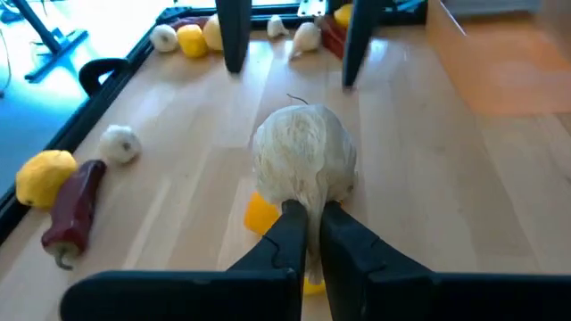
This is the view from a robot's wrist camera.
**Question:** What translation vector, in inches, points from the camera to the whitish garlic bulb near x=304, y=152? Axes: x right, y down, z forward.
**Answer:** [0.2, -0.2, 4.3]

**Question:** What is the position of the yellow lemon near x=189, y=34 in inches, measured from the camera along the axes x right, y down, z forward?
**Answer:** [-6.7, -8.8, 19.6]

